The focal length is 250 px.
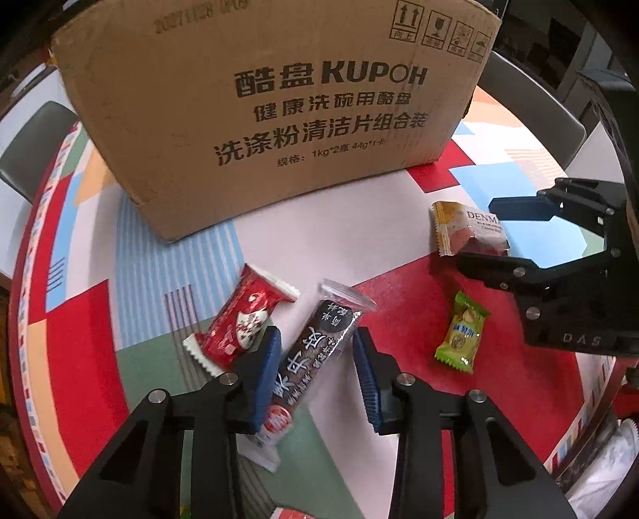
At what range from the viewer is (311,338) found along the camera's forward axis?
112mm

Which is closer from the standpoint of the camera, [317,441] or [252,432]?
[252,432]

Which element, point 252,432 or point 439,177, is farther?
point 439,177

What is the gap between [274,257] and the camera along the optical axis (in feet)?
0.476

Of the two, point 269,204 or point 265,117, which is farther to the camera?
point 269,204

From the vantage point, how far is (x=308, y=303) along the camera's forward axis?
0.135m

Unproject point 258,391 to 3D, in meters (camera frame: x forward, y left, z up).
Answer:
(0.074, 0.020, -0.040)

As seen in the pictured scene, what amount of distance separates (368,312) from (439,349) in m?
0.047

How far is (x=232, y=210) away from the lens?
142 mm

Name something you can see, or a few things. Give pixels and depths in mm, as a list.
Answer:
- red candy packet (244, 319): 111 mm
- small green candy (461, 333): 118 mm
- cardboard box (260, 104): 87 mm
- dark bar snack (316, 359): 108 mm

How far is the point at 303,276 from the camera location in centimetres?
14.1

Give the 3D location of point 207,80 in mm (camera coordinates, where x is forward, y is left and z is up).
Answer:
(65, 42, 73)

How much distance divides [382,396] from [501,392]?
11.9cm

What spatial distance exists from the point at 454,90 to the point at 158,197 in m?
0.189

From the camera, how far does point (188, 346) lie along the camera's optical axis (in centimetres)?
10.7

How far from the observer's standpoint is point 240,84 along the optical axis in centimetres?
7.4

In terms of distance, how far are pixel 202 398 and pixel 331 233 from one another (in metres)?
0.119

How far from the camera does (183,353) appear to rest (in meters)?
0.119
